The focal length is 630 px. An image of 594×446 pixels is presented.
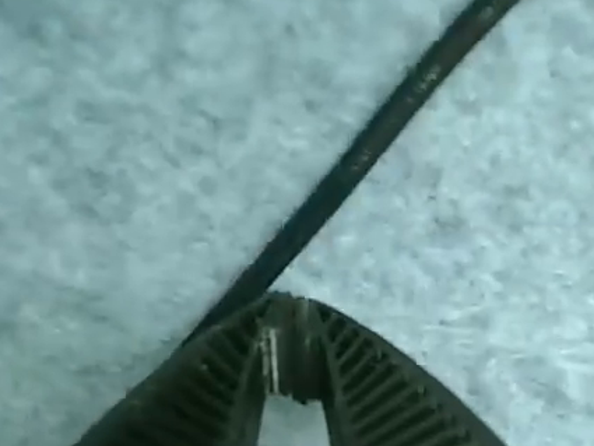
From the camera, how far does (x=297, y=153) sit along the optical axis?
107mm

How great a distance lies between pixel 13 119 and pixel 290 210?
0.048 meters

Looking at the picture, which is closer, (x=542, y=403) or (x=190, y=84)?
(x=190, y=84)

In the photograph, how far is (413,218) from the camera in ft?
0.363

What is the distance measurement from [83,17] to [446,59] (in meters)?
0.058

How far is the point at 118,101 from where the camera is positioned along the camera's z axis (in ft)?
0.347

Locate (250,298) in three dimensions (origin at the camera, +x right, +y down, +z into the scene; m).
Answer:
(-0.008, 0.014, 0.117)

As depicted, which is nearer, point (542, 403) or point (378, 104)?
point (378, 104)

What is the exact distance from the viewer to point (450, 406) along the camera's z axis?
0.095 m

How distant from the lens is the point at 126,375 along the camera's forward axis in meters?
0.126

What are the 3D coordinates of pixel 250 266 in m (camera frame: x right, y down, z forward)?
(-0.008, 0.008, 0.116)

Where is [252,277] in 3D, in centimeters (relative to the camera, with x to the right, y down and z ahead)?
(-0.8, 1.0, 11.7)

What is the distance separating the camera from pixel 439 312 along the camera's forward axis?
0.386 feet

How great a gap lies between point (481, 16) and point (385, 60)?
1.7cm

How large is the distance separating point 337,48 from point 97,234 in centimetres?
5.4

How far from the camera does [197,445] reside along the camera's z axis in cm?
9.0

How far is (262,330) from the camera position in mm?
111

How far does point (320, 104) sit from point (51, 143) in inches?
1.80

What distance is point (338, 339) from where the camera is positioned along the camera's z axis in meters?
0.111
